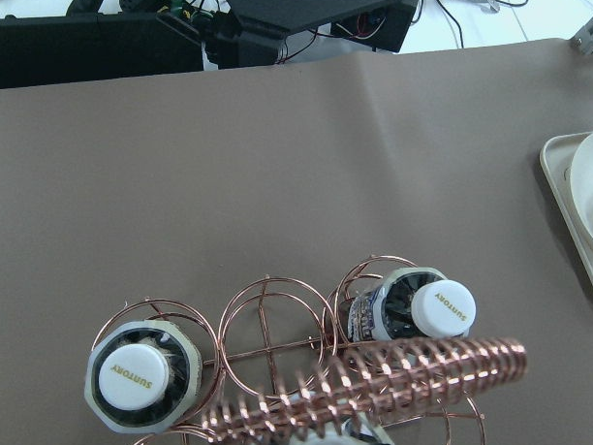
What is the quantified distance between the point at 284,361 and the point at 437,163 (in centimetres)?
28.4

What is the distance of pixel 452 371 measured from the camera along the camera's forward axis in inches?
6.64

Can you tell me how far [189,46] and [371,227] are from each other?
312 mm

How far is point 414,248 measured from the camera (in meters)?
0.483

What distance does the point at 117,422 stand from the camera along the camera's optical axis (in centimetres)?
22.9

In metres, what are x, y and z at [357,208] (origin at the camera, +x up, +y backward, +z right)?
(0.015, -0.491, 0.066)

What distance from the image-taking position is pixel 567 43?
0.620 m

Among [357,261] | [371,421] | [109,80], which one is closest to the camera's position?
[371,421]

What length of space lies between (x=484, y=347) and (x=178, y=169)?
1.249ft

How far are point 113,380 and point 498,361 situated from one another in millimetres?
165

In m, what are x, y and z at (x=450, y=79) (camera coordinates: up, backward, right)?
(0.180, -0.571, 0.194)

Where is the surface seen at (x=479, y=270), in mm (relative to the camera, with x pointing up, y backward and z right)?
(-51, -483, 196)

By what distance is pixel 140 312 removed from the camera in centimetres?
42.3

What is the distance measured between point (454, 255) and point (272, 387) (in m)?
0.236

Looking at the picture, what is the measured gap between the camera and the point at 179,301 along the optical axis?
43.1 cm

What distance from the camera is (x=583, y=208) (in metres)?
0.525

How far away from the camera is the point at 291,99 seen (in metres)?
0.530

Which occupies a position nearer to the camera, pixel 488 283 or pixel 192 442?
pixel 192 442

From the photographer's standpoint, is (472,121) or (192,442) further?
(472,121)

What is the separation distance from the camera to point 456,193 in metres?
0.514

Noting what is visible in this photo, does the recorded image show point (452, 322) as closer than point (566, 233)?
Yes

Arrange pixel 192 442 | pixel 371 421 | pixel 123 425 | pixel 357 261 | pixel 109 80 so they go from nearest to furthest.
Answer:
pixel 371 421
pixel 123 425
pixel 192 442
pixel 357 261
pixel 109 80

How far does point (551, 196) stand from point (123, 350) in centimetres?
50.4
